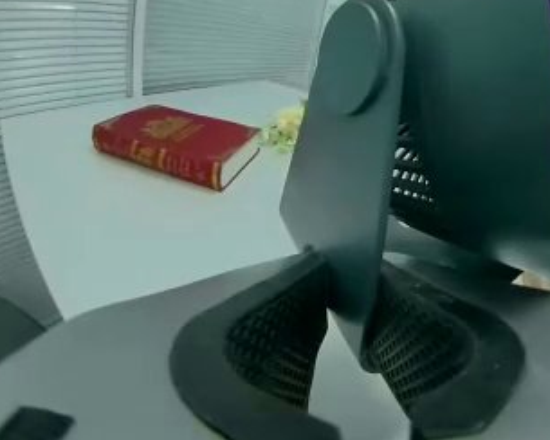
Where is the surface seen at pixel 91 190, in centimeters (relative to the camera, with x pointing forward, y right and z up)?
(39.9, -28.1, 2.9)

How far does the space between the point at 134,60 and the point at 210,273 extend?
0.72 meters

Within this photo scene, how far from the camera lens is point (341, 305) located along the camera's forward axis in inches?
4.38

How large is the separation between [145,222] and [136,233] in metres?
0.02

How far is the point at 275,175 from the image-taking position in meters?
0.49

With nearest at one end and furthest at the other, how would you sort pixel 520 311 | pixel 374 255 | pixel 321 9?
pixel 520 311 < pixel 374 255 < pixel 321 9

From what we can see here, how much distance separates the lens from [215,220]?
38.7cm

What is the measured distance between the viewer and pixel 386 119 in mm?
75

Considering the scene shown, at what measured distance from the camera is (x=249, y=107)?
2.624ft

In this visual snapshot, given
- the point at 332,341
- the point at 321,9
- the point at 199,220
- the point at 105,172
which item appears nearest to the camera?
the point at 332,341

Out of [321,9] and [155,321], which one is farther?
[321,9]

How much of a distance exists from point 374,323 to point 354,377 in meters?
0.17

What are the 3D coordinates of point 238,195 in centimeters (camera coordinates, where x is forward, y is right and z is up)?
(43.7, -5.7, 3.7)

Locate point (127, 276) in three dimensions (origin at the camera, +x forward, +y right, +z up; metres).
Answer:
(0.298, -0.157, -0.066)

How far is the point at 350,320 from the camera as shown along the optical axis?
109mm

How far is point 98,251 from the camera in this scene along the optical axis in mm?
316

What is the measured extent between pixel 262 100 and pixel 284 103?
0.252 feet

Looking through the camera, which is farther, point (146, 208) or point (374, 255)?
point (146, 208)

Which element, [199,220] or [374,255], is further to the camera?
[199,220]

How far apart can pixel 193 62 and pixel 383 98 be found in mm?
1004

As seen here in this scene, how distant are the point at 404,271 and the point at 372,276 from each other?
1.1cm

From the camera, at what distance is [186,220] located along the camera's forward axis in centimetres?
38.0

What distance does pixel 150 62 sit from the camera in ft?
2.48
